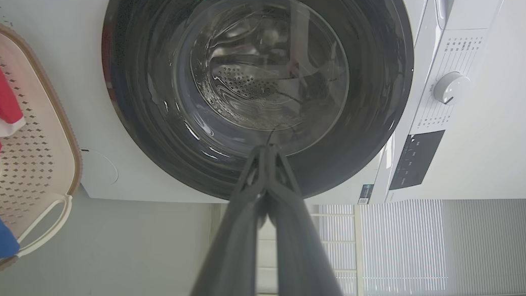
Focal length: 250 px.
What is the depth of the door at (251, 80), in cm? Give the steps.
Actual size: about 48.6 cm
Opposite edges: (105, 80), (411, 80)
Size in the image = 411 - 105 = 306 px
Depth = focal length * actual size / size in the image = 250 * 48.6 / 306 = 39.7 cm
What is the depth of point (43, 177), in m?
0.43
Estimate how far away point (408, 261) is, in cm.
167.6
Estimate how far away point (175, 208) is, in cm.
120.2
